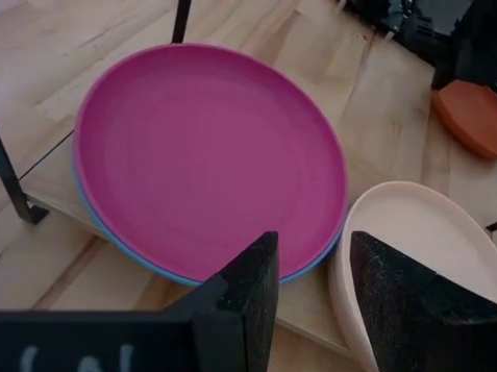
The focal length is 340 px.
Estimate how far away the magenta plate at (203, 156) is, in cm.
25.0
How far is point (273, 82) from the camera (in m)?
0.308
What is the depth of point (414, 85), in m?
0.599
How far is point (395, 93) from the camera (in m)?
0.558
